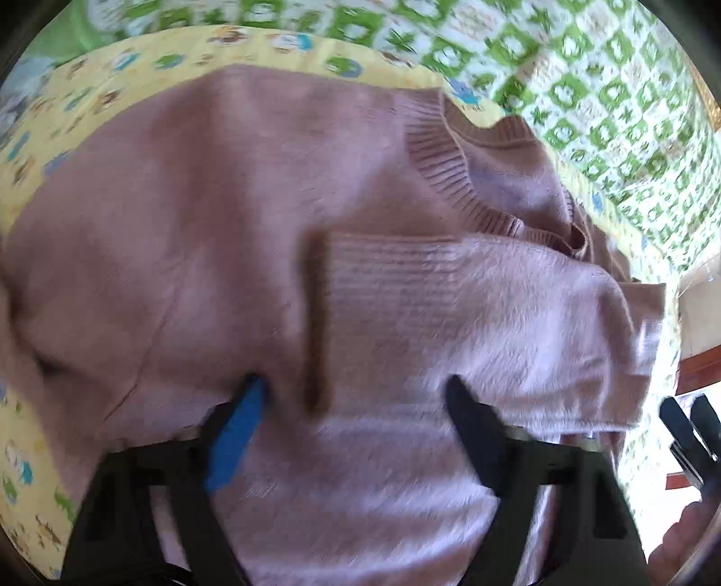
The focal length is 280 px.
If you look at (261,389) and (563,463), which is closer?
(563,463)

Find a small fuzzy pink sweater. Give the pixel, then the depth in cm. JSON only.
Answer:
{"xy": [216, 217], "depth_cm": 9.6}

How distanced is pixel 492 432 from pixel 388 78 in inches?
8.94

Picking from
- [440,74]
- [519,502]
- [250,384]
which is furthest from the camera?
[440,74]

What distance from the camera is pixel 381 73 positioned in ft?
0.52

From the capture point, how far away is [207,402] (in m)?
0.09

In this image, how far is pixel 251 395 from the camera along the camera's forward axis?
0.284ft

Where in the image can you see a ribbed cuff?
(370, 280)

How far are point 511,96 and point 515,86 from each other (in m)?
0.01

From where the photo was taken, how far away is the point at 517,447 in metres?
0.06

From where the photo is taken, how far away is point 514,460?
5.9cm

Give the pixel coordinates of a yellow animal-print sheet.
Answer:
(54, 135)

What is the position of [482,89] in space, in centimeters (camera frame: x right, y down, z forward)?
(12.3, -20.7, 19.1)

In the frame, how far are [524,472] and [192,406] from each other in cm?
11.2

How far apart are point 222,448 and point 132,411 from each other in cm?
5.4

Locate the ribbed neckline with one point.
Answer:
[451, 162]

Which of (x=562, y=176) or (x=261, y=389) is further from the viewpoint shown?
(x=562, y=176)

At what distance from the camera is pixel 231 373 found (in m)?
0.10

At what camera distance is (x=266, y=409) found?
0.10 metres

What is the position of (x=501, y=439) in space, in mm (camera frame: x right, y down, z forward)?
(42, 40, 65)

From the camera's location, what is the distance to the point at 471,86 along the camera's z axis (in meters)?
0.19
